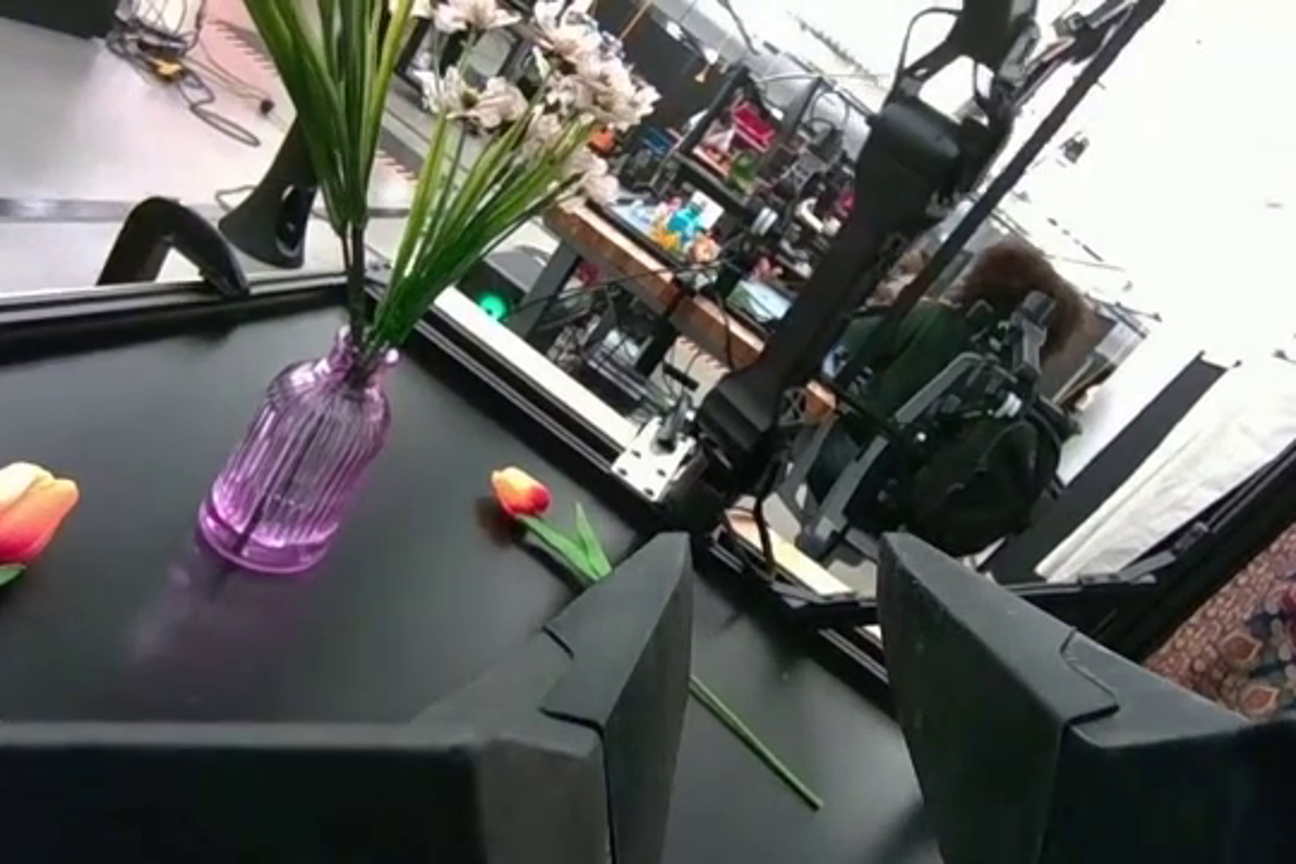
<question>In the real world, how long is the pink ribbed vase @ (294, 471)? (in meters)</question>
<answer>0.124 meters.</answer>
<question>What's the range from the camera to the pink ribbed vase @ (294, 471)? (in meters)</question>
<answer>0.376 meters.</answer>
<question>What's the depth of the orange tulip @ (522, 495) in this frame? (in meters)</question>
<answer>0.563 meters.</answer>
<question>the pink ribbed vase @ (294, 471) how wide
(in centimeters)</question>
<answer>5.7 centimeters.</answer>
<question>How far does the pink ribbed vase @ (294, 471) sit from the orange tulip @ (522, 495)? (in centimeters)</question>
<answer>19.9 centimeters.</answer>
